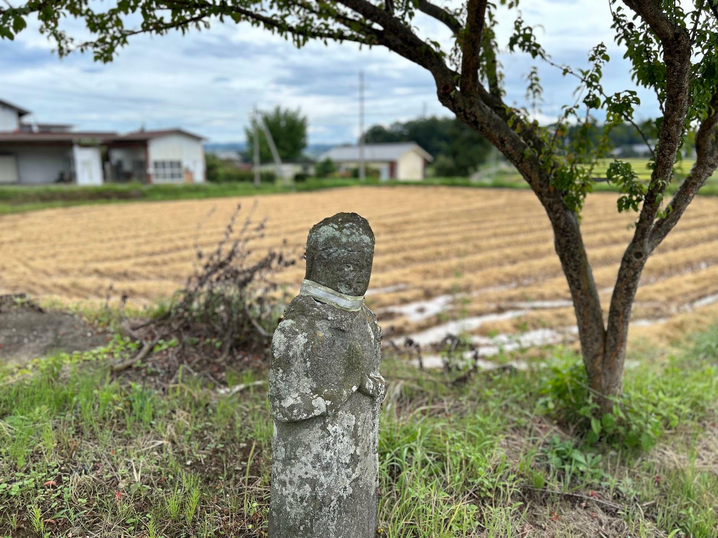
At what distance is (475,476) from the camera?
10.6ft

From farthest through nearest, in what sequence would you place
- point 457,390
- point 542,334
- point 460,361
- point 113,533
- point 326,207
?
point 326,207, point 542,334, point 460,361, point 457,390, point 113,533

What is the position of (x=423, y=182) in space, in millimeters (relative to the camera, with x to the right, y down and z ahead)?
(4068, -5443, 32812)

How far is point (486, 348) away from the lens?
674 centimetres

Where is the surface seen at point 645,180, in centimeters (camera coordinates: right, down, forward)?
(196, -60, 358)

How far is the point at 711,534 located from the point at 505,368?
214 cm

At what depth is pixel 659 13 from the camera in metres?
2.45

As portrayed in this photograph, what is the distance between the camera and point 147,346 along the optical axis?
460cm

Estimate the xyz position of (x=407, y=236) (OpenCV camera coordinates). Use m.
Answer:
(1.33, -0.90, 14.34)

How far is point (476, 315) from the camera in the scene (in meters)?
8.03

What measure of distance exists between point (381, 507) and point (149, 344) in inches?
106

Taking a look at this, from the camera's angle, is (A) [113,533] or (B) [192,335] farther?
(B) [192,335]

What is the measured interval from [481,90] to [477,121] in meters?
0.42

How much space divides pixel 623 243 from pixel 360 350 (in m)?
13.2

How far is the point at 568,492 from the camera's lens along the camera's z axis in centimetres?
326

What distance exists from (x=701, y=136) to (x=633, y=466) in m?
2.18

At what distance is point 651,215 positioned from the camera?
3129 mm

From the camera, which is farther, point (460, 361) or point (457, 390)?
point (460, 361)

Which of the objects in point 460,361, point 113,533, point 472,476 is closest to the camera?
point 113,533

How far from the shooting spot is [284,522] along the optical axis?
2225 millimetres

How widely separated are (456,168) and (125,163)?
21946 mm

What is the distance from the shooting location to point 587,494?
10.8ft

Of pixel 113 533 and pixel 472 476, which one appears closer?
pixel 113 533
